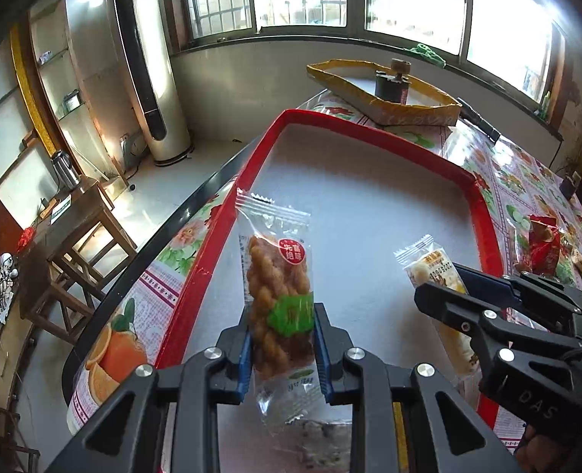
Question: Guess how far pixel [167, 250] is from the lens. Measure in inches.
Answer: approximately 6.6 in

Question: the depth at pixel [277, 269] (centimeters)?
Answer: approximately 9.7 cm

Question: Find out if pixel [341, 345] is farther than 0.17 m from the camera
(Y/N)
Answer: N

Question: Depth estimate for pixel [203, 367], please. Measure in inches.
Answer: approximately 2.6 in

